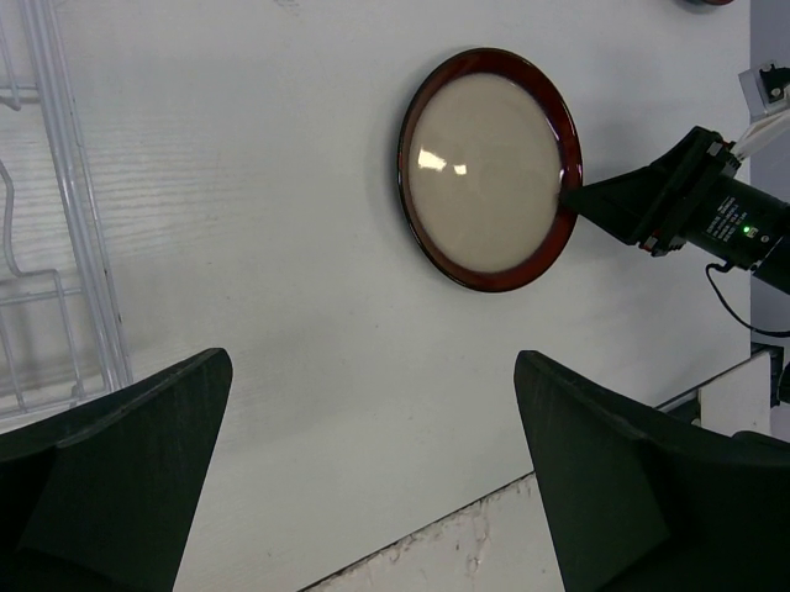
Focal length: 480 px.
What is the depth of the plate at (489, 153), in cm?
39.5
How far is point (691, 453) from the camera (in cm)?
6.9
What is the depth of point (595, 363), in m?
0.522
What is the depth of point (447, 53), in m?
0.395
